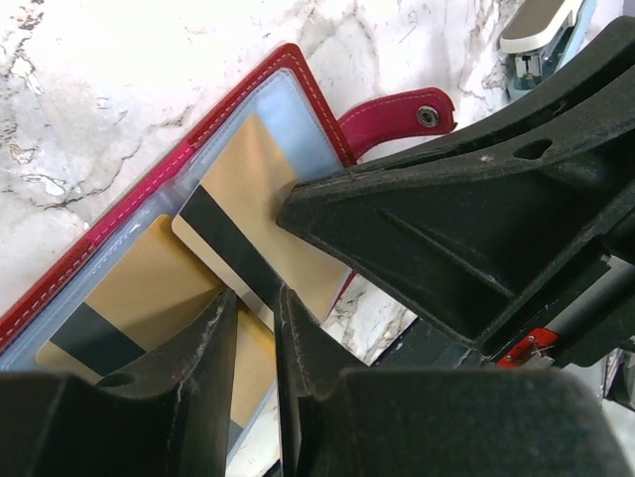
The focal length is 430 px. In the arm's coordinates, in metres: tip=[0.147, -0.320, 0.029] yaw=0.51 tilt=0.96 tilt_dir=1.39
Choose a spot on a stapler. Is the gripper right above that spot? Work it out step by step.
Stapler: pixel (542, 37)
Spot straight below the gripper: (243, 292)
Offset right in the picture ≈ 0.214 m
Offset up in the picture ≈ 0.122 m
Picture right, in the arm's axes = (cos(yaw), sin(yaw)) = (cos(0.51), sin(0.51)) = (0.873, 0.488)
Picture up, in the arm's axes = (-sin(yaw), cos(yaw)) = (-0.488, 0.873)
Move = offset right × picture right + offset up × picture up = 0.214 × (0.873, 0.488) + 0.122 × (-0.488, 0.873) = (0.127, 0.211) m
Target = tip + move = (0.147, -0.320) + (0.127, 0.211) = (0.274, -0.109) m
Distance to move = √(0.127² + 0.211²) = 0.246 m
Lined up (within 0.02 m)? 0.246 ≥ 0.02, so no
